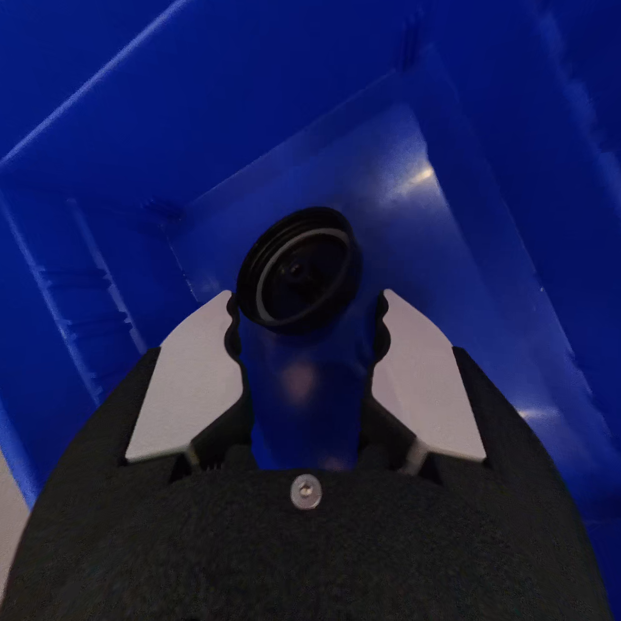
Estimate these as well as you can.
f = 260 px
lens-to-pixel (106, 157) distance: 114 millimeters.
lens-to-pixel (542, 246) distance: 121 millimeters.
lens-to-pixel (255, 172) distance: 155 millimeters.
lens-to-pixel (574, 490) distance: 140 millimeters.
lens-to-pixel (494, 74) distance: 106 millimeters.
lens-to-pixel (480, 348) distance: 142 millimeters.
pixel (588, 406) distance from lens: 134 millimeters.
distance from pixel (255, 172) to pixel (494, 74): 119 millimeters.
